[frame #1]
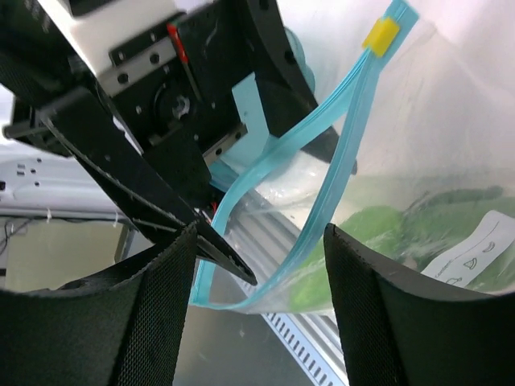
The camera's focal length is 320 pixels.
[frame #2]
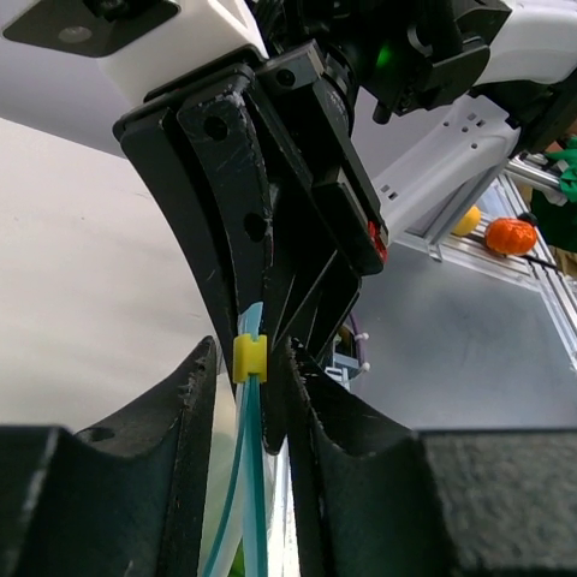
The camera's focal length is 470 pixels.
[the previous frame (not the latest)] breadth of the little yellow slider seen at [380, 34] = 1.1 centimeters.
